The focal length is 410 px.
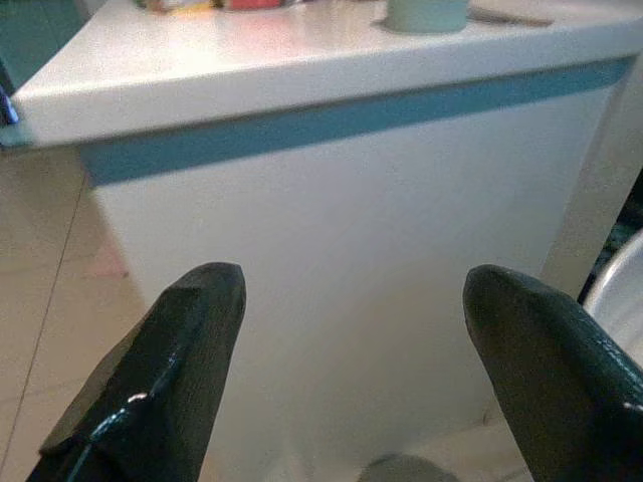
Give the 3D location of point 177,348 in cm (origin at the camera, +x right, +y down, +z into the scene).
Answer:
(-2.4, 1.7, 6.5)

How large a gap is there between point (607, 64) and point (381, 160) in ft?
0.97

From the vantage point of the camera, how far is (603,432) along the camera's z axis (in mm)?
59

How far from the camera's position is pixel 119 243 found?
0.37 m

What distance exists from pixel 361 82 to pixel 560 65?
23.3 cm

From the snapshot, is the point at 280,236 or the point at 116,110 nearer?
the point at 116,110

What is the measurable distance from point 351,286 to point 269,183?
0.612 feet

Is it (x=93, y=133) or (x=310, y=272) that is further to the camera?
(x=310, y=272)

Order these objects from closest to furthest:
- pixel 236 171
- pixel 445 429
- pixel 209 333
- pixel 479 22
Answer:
pixel 209 333, pixel 236 171, pixel 479 22, pixel 445 429

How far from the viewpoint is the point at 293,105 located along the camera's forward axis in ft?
1.12

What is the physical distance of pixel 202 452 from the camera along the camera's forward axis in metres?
0.07

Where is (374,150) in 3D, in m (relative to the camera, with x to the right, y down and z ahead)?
(0.049, -0.090, 0.413)

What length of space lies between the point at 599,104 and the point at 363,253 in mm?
344

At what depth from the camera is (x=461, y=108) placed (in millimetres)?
425

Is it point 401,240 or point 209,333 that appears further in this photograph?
point 401,240

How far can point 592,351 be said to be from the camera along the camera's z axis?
64 mm

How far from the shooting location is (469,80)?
0.39 metres

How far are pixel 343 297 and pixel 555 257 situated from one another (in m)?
0.37

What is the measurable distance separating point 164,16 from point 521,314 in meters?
0.71

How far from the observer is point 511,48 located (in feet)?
1.30

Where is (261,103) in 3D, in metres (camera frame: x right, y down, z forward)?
(-0.051, -0.109, 0.329)

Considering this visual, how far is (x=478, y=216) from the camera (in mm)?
529

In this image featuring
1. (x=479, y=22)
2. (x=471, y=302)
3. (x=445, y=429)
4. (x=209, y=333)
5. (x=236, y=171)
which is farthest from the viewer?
(x=445, y=429)
